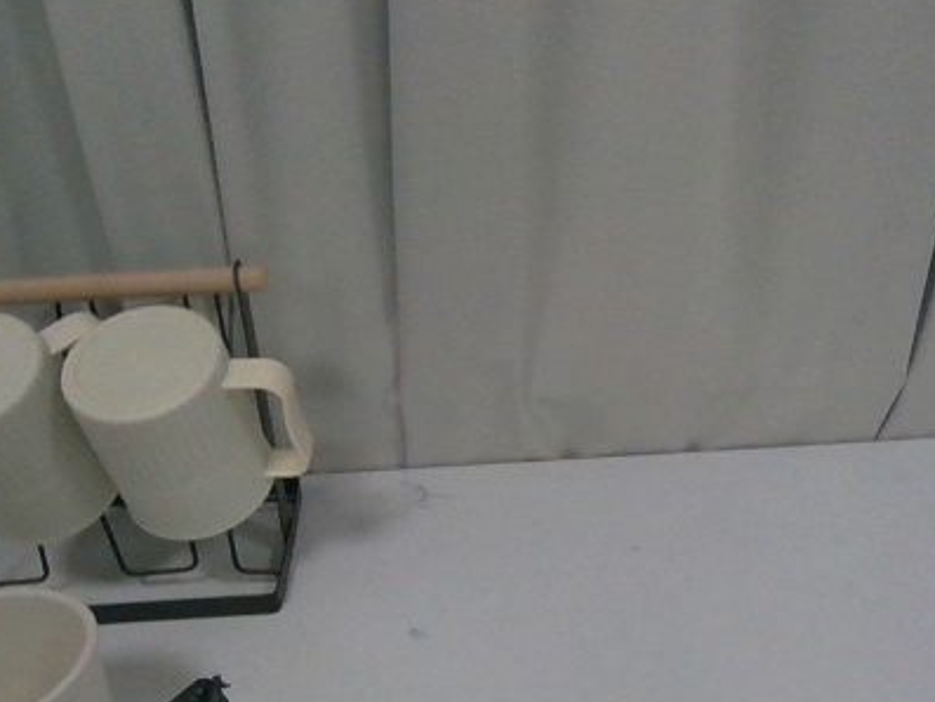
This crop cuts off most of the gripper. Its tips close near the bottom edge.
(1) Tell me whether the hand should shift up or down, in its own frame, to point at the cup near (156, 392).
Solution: Down.
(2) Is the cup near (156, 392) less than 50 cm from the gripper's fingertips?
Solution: Yes.
